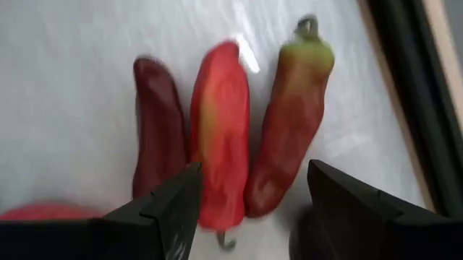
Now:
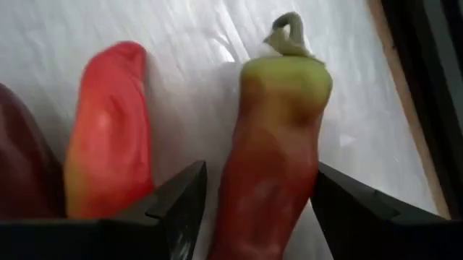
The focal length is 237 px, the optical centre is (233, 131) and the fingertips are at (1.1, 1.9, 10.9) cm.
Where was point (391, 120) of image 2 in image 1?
[379, 104]
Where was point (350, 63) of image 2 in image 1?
[351, 62]
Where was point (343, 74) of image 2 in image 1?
[345, 70]
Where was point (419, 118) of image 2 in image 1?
[401, 104]
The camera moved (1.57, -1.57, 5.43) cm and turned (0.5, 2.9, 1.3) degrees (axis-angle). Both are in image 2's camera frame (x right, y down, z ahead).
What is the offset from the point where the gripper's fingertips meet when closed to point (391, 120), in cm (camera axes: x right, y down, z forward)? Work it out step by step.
In image 1: (379, 104)
Lens distortion: small
Corrected for the turn = (379, 104) rotated by (-0.5, -2.9, -1.3) degrees = (362, 104)
Shift in x = 362 - 391 = -29 px
Pixels from centre = 362 - 233 = 129 px
Depth = (focal length * move right - pixels from centre * move ahead) / shift = (237 * 1.57 - 129 * 5.43) / (-29) = (372.09 - 700.47) / (-29) = -328.38 / (-29) = 11.3 cm
Right of the camera = (x - centre x) * depth / focal length = (391 - 233) * 11.3 / 237 = 7.5 cm
Down from the camera = (y - centre y) * depth / focal length = (120 - 131) * 11.3 / 237 = -0.5 cm
From the fingertips = (right, down, depth) - fingertips = (7.5, -0.5, 11.3) - (1.1, 1.9, 10.9) = (6.4, -2.4, 0.4) cm
Between the fingers? no
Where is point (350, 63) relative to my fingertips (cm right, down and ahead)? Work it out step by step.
In image 1: (351, 62)
Lens distortion: small
Corrected for the turn = (351, 62) rotated by (-0.5, -2.9, -1.3) degrees = (335, 63)
Shift in x = 335 - 350 = -15 px
Pixels from centre = 335 - 233 = 102 px
Depth = (focal length * move right - pixels from centre * move ahead) / shift = (237 * 1.57 - 102 * 5.43) / (-15) = (372.09 - 553.86) / (-15) = -181.77 / (-15) = 12.1 cm
Right of the camera = (x - centre x) * depth / focal length = (350 - 233) * 12.1 / 237 = 6.0 cm
Down from the camera = (y - centre y) * depth / focal length = (63 - 131) * 12.1 / 237 = -3.5 cm
From the fingertips = (right, down, depth) - fingertips = (6.0, -3.5, 12.1) - (1.1, 1.9, 10.9) = (4.9, -5.4, 1.2) cm
Between the fingers? no
